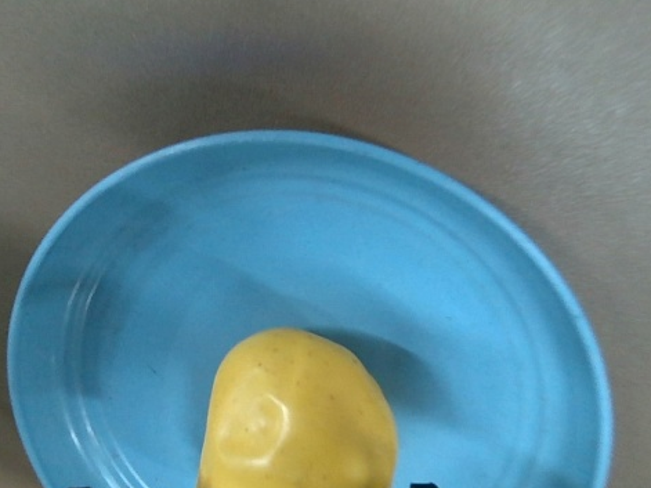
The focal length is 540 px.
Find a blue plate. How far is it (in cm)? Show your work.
Position in the image: (221, 238)
Edges: (10, 381), (606, 381)
Span in pixels = 606 − 10 = 596 px
Actual span ≈ 19.3 cm
Distance from the camera = focal length × actual span / span in pixels = 540 × 19.3 / 596 = 17.5 cm
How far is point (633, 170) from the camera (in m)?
0.147
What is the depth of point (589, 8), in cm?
13.6
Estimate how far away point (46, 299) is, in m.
0.181
